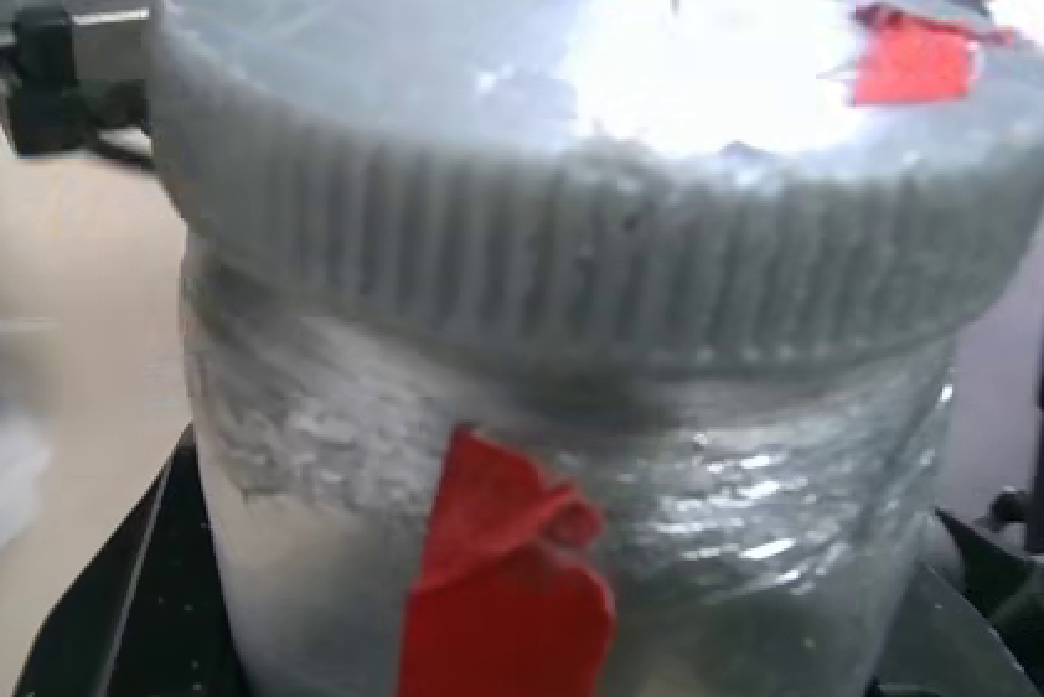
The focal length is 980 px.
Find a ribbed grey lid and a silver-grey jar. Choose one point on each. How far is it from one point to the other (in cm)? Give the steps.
Ribbed grey lid: pixel (653, 194), depth: about 4.8 cm
Silver-grey jar: pixel (536, 182), depth: about 4.9 cm
Difference in the image plane: about 0.6 cm
Depth difference = 4.9 - 4.8 = 0.1 cm
Distance = sqrt(difference in the image plane^2 + depth difference^2) = sqrt(0.6^2 + 0.1^2) = 0.6 cm
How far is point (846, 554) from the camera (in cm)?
5.6
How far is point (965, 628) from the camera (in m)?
0.064
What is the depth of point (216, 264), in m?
0.058
